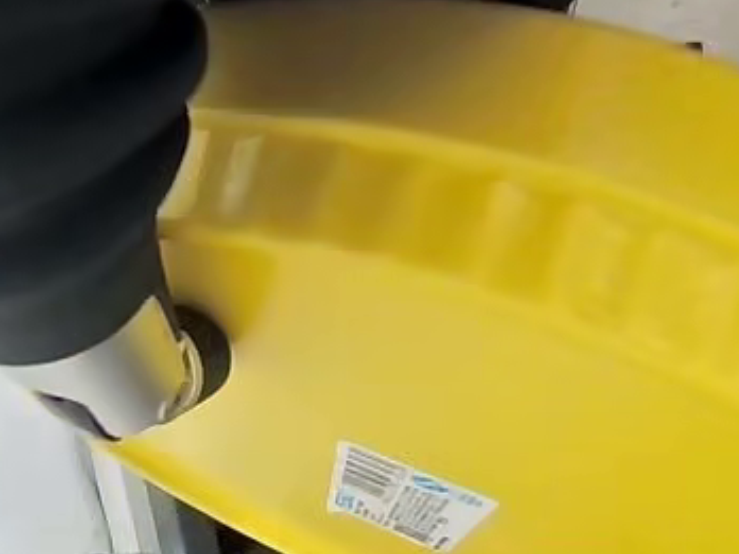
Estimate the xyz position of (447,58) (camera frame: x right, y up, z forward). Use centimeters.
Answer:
(0.9, 2.7, 8.1)

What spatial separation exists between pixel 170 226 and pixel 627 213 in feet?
0.194

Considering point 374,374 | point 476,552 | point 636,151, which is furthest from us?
point 476,552

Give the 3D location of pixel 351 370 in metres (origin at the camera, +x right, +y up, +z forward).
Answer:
(-0.004, -0.020, 0.141)

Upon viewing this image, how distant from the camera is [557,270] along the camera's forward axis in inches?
3.04

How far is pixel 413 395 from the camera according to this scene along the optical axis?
14.3cm

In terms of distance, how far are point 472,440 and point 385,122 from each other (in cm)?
9.2

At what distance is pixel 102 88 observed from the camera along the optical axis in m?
0.058

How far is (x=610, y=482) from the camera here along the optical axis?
0.143 m

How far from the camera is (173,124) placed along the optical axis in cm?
7.1

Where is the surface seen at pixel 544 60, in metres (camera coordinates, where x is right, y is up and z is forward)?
(0.020, 0.026, 0.080)

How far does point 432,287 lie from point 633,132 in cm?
2.8

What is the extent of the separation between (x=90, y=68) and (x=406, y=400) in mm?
104

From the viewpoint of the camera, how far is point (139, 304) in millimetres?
86

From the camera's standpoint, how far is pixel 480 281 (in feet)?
0.257

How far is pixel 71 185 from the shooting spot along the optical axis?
61 mm

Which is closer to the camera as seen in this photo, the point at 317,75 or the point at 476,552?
the point at 317,75

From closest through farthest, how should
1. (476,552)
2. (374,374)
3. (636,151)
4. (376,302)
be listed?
(636,151) < (376,302) < (374,374) < (476,552)

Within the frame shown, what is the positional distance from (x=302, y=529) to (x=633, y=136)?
0.636 ft

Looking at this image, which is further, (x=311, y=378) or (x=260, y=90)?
(x=311, y=378)

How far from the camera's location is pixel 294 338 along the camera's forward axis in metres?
0.137

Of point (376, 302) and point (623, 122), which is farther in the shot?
point (376, 302)
